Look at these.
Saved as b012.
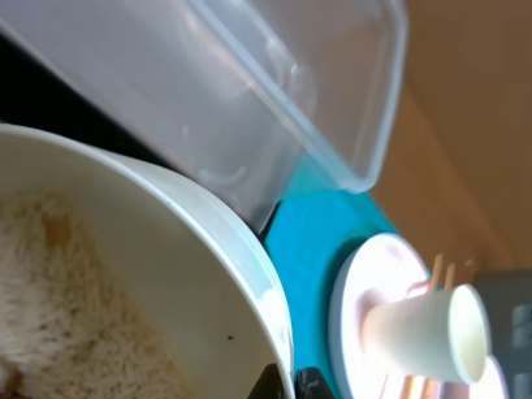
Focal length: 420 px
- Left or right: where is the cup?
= right
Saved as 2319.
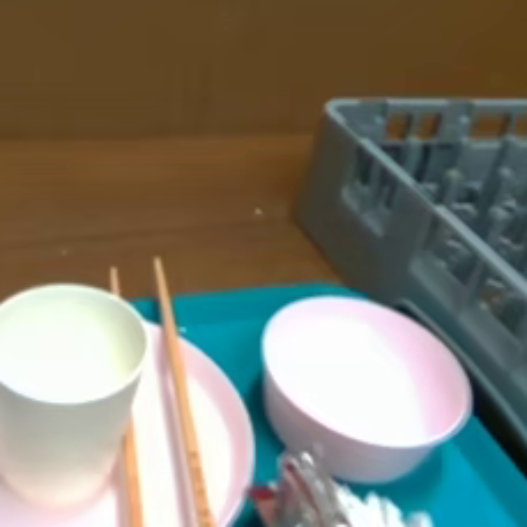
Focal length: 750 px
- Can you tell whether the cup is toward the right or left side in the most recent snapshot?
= left
